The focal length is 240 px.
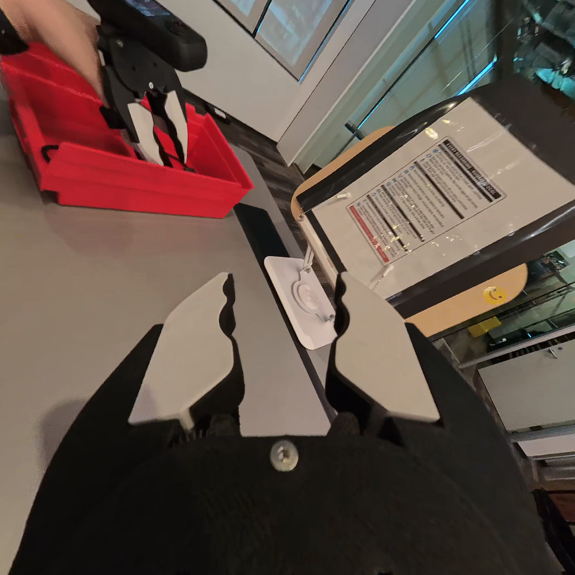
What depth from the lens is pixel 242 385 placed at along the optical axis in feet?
0.256

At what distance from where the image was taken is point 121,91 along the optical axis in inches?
10.60

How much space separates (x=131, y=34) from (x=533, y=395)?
4.662m

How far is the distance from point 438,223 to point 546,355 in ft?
14.664

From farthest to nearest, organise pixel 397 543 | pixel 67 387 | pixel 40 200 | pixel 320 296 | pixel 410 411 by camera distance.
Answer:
pixel 320 296
pixel 40 200
pixel 67 387
pixel 410 411
pixel 397 543

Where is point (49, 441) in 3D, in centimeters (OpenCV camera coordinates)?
(-20.2, 13.1, 20.5)

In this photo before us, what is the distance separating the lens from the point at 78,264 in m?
0.292

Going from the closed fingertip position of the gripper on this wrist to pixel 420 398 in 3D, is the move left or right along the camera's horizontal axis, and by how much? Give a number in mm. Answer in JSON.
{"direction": "right", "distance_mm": 37}

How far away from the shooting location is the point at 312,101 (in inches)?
117.82

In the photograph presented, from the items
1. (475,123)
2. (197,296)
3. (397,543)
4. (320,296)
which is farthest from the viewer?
(320,296)

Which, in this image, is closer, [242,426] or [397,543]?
[397,543]

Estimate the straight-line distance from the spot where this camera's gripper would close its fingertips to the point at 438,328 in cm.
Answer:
29.8

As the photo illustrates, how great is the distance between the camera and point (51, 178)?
0.278 m

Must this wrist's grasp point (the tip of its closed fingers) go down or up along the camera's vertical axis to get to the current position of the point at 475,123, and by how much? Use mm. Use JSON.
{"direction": "up", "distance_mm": 232}

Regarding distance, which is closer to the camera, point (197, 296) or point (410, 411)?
point (410, 411)

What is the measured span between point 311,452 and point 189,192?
0.429 m

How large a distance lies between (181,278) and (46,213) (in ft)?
0.565

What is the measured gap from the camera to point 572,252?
12.474 feet

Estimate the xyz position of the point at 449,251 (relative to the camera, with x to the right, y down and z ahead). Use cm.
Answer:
(23.2, -5.1, 34.5)

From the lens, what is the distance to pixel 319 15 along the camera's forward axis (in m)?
2.427

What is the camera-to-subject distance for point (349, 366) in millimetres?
74

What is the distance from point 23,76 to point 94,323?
1.190 feet

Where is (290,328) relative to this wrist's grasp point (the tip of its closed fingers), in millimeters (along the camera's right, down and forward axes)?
(8, 87, 330)

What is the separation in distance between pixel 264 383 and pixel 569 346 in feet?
15.203

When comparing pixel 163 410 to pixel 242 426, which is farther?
pixel 242 426

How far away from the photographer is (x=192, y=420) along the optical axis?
6.3 centimetres

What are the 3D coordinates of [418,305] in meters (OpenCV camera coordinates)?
(0.191, 0.027, 0.353)
